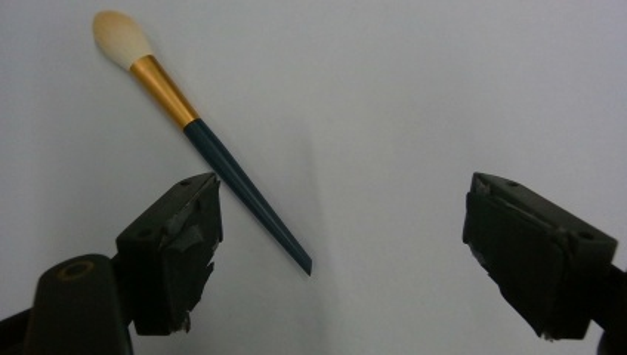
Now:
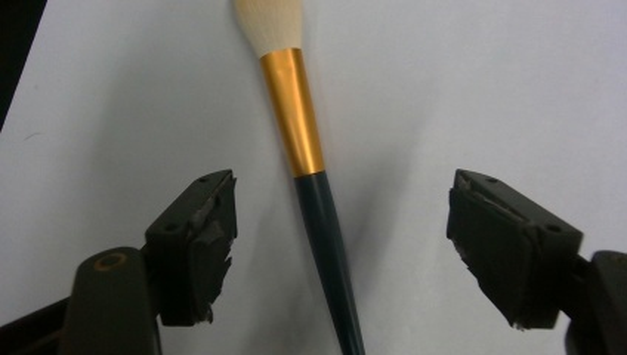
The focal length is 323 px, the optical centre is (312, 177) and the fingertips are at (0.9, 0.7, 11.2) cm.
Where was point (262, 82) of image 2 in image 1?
[139, 85]
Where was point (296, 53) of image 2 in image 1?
[151, 58]
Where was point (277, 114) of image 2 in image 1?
[155, 97]
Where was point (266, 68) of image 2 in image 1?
[136, 74]
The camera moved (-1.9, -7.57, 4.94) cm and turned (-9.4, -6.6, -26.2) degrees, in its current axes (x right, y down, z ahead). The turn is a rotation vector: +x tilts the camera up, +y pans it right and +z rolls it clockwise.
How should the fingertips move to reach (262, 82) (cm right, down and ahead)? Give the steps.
In image 1: (139, 85)
Lens distortion: small
Corrected for the turn = (139, 85) rotated by (9.4, 6.6, 26.2) degrees = (243, -31)
Shift in y = -31 − 82 = -113 px
Pixels from centre = -31 − 177 = -208 px
Depth = (focal length × move down − pixels from centre × move ahead) ÷ shift = (323 × (-7.57) − (-208) × 4.94) ÷ (-113) = (-2445.11 − (-1027.52)) ÷ (-113) = -1417.59 ÷ (-113) = 12.5 cm
Right of the camera = (x − centre x) × depth ÷ focal length = (262 − 312) × 12.5 ÷ 323 = -1.9 cm
Down from the camera = (y − centre y) × depth ÷ focal length = (82 − 177) × 12.5 ÷ 323 = -3.7 cm
Offset = (right, down, depth) − fingertips = (-1.9, -3.7, 12.5) − (0.9, 0.7, 11.2) = (-2.8, -4.4, 1.3) cm
Between the fingers? no
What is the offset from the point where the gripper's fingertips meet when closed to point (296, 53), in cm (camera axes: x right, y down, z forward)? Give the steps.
In image 1: (151, 58)
Lens distortion: small
Corrected for the turn = (151, 58) rotated by (9.4, 6.6, 26.2) degrees = (265, -54)
Shift in y = -54 − 53 = -107 px
Pixels from centre = -54 − 177 = -231 px
Depth = (focal length × move down − pixels from centre × move ahead) ÷ shift = (323 × (-7.57) − (-231) × 4.94) ÷ (-107) = (-2445.11 − (-1141.14)) ÷ (-107) = -1303.97 ÷ (-107) = 12.2 cm
Right of the camera = (x − centre x) × depth ÷ focal length = (296 − 312) × 12.2 ÷ 323 = -0.6 cm
Down from the camera = (y − centre y) × depth ÷ focal length = (53 − 177) × 12.2 ÷ 323 = -4.7 cm
Offset = (right, down, depth) − fingertips = (-0.6, -4.7, 12.2) − (0.9, 0.7, 11.2) = (-1.5, -5.4, 1.0) cm
Between the fingers? no
